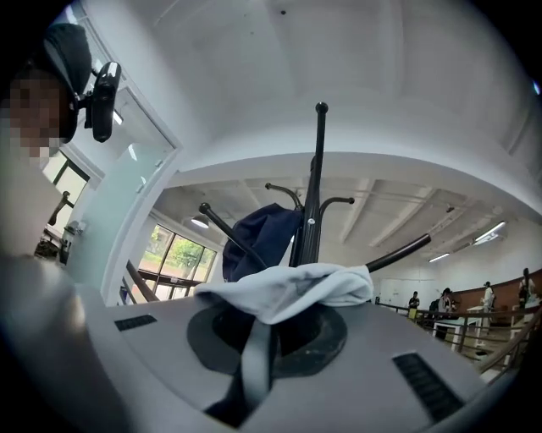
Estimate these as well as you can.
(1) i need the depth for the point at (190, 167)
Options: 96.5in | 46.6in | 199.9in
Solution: 46.6in
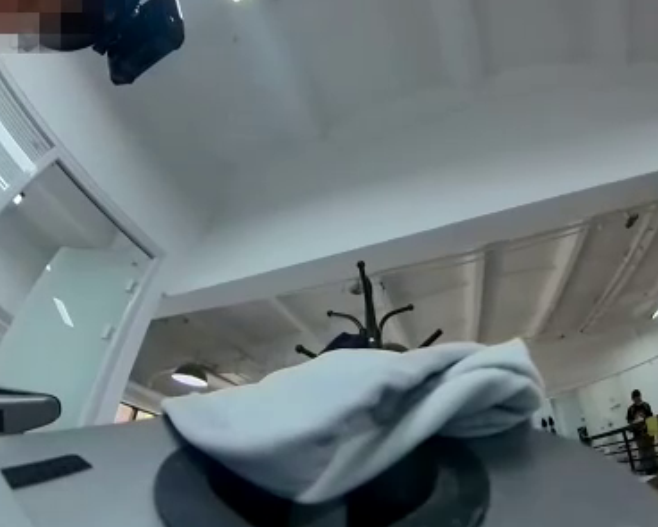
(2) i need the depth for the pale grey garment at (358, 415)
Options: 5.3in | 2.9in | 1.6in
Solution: 2.9in
